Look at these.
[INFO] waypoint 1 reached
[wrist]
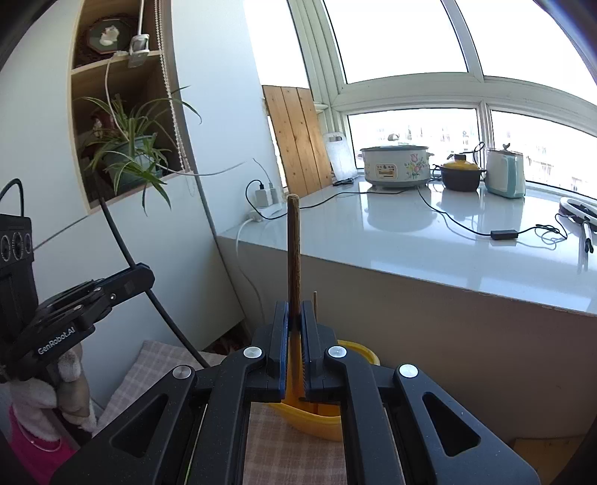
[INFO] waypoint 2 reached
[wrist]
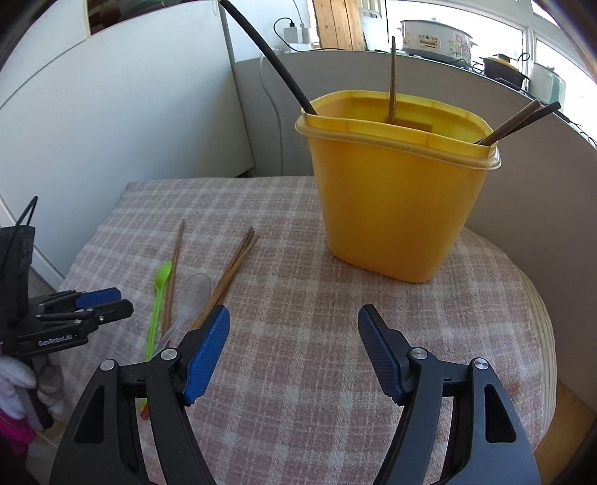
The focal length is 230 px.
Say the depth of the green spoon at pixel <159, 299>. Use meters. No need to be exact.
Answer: 0.22
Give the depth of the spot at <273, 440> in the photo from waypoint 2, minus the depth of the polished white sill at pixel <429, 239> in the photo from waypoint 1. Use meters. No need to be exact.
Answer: -0.26
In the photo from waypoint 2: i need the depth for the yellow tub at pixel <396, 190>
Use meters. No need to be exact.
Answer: 0.13
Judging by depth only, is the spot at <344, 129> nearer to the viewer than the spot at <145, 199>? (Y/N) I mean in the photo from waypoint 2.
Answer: Y
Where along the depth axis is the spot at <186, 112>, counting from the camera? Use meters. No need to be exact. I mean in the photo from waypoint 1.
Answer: 0.49
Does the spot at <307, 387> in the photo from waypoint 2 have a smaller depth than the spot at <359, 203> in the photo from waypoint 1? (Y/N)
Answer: Y
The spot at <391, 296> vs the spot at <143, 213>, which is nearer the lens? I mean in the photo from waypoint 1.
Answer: spot at <391, 296>
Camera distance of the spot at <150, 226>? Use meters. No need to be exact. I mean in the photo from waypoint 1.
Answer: 0.50
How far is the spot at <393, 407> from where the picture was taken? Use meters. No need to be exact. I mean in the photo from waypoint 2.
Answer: 0.13
